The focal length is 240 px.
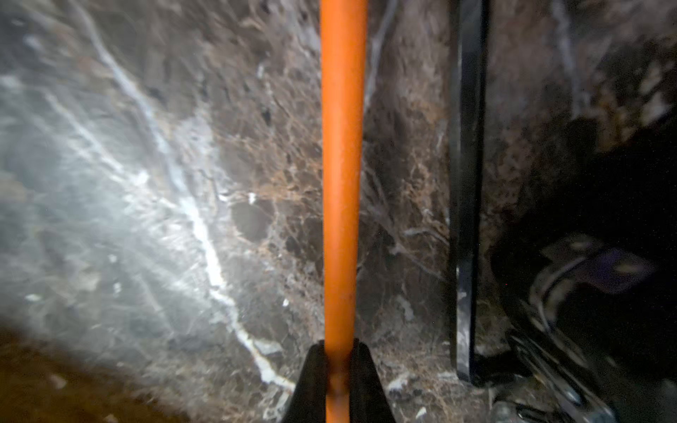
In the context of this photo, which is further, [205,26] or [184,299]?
[184,299]

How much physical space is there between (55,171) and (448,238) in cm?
14.8

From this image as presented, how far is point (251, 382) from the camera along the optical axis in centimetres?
11.7

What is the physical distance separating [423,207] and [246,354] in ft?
0.334

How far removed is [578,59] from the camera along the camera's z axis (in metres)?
0.088

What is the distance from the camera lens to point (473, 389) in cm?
13.8

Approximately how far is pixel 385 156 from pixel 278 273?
0.204ft

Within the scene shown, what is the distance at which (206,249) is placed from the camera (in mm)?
93

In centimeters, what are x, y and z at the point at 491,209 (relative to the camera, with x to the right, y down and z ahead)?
(6.8, -0.2, 10.3)

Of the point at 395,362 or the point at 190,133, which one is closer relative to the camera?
the point at 190,133

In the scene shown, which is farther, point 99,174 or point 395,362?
point 395,362

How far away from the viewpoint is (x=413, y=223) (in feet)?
0.331

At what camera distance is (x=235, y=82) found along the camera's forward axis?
0.078m

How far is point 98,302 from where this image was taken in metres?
0.095

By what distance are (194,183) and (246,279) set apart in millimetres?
41

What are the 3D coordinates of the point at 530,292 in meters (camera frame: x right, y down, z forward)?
(0.070, 0.026, 0.085)

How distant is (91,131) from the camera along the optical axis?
0.077 meters
